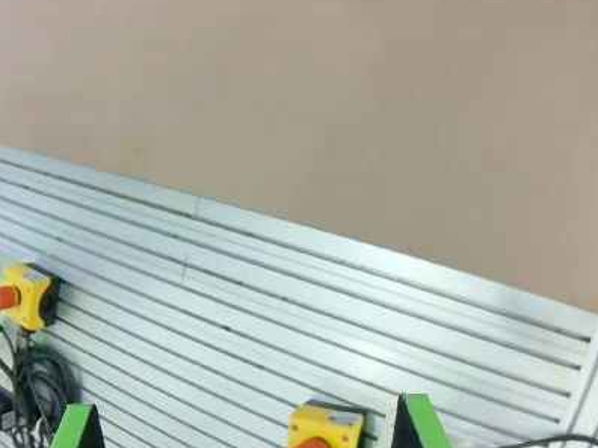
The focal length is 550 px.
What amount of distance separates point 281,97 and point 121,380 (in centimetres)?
48.7

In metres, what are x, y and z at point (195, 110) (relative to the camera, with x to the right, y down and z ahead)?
(-0.094, -0.106, 0.498)

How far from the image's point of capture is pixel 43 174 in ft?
2.54

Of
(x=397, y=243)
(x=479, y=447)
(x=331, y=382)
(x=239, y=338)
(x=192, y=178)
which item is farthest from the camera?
(x=239, y=338)

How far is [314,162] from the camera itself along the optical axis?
0.46 m

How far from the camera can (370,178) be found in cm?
43.9

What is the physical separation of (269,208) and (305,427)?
0.25 meters

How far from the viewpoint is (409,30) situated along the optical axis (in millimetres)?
418

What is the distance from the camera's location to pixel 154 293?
0.70m

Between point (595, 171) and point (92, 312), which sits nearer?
point (595, 171)

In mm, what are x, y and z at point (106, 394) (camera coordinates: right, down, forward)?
(-279, 249, 745)

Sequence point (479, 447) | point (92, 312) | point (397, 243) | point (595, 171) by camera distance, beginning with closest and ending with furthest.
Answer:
point (595, 171), point (397, 243), point (479, 447), point (92, 312)

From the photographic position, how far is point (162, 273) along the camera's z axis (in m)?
0.69

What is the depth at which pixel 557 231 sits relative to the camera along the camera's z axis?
0.38 metres

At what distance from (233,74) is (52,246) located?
45.9cm

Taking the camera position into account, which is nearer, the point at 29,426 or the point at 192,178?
the point at 192,178

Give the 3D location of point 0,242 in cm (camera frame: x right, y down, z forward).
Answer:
(-49.2, 2.6, 82.1)

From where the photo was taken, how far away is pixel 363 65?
0.43m

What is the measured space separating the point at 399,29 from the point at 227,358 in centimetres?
43.4

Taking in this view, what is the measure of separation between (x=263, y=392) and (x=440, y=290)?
9.70 inches

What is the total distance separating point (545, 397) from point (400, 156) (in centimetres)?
30.2

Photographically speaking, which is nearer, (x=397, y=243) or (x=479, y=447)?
(x=397, y=243)

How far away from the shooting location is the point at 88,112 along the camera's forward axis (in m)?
0.55
